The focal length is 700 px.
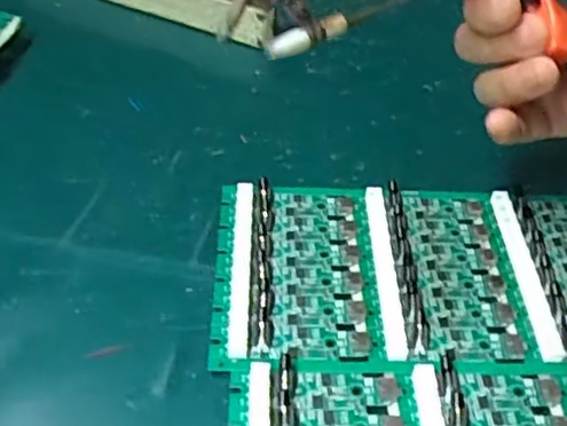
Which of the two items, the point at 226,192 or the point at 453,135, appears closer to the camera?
the point at 226,192

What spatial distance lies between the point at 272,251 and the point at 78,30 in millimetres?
234

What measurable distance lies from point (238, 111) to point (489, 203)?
0.483ft

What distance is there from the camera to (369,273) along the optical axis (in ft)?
1.02

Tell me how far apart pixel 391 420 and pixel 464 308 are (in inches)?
2.56

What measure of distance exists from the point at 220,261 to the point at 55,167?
106 mm

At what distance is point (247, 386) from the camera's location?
269 mm

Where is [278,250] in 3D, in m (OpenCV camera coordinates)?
(-0.002, 0.017, 0.320)

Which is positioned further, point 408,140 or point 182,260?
point 408,140

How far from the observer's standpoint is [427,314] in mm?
298

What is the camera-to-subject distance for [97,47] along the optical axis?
17.56 inches

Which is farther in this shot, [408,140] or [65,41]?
[65,41]

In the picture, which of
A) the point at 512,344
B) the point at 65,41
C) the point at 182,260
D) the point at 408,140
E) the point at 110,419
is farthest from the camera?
the point at 65,41

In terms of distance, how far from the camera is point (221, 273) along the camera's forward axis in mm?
310

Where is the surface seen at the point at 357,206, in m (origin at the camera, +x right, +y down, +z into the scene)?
(0.036, -0.003, 0.341)

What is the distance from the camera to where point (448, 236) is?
0.33 m

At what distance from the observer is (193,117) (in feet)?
1.28

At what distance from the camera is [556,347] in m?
0.28

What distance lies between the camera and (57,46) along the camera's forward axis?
0.44 meters

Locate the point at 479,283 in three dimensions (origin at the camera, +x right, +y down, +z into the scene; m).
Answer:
(0.087, 0.031, 0.311)

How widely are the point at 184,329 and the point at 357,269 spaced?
80 mm

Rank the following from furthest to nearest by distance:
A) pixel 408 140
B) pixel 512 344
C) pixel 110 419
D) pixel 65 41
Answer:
pixel 65 41 → pixel 408 140 → pixel 512 344 → pixel 110 419

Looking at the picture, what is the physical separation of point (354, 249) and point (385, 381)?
0.07 meters
